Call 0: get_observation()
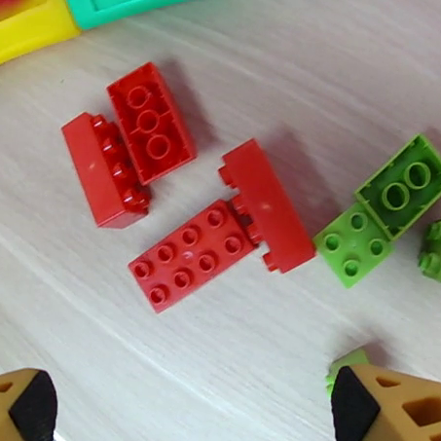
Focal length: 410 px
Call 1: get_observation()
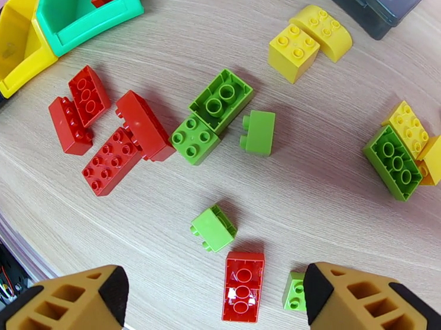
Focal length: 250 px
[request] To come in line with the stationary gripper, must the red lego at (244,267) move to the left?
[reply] Yes.
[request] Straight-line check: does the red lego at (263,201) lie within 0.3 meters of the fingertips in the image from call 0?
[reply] Yes.
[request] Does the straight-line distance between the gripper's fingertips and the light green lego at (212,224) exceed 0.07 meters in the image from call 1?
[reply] Yes.
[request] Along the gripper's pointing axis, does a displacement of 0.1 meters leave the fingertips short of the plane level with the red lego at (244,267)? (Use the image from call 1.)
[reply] No.
